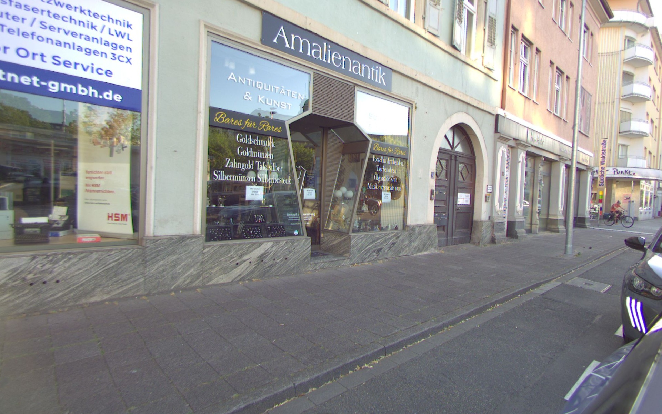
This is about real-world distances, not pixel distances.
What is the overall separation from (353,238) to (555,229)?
12745 mm

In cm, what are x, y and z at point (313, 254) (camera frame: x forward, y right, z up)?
(646, -25, -93)

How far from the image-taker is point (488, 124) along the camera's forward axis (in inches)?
391

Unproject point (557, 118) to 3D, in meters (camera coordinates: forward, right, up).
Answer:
(14.15, 9.55, 3.37)

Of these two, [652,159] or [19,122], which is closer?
[19,122]

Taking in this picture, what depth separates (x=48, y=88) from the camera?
3480 millimetres

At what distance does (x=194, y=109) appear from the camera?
14.6 ft

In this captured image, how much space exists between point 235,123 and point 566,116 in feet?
52.1

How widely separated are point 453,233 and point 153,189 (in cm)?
779

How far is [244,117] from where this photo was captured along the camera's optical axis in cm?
488

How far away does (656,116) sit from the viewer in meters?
34.3

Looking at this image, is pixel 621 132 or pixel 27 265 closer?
pixel 27 265

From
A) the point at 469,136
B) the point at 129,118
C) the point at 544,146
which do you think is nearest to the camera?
the point at 129,118

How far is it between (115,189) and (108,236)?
549mm

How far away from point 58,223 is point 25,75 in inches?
69.3

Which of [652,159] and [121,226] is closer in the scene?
[121,226]

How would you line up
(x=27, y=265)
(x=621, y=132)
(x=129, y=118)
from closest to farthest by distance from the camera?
(x=27, y=265) < (x=129, y=118) < (x=621, y=132)

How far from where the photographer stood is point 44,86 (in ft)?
11.3

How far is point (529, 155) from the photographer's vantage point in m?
13.9

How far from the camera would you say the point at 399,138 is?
7.84 metres

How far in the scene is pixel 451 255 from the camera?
785 cm

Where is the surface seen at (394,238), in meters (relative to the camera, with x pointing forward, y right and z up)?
(7.23, 1.44, -0.72)

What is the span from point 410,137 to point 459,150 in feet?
8.62
